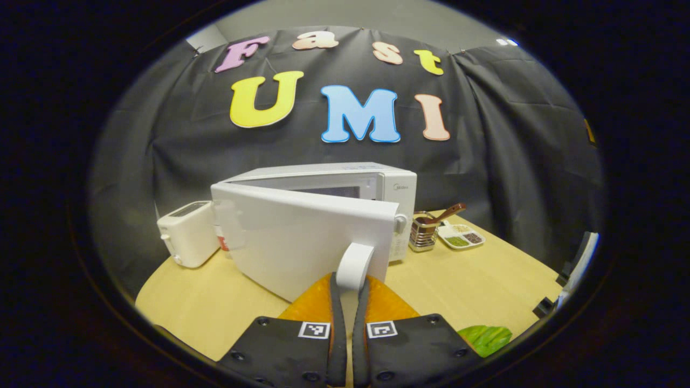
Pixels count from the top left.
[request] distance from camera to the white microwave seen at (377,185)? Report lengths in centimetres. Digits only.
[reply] 35
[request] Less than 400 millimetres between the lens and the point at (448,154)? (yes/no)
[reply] No
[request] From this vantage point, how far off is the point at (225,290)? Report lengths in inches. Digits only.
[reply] 11
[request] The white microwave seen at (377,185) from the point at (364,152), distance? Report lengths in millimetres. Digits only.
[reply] 418
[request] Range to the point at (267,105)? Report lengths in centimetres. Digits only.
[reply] 58
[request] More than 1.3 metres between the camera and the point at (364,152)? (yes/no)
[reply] No
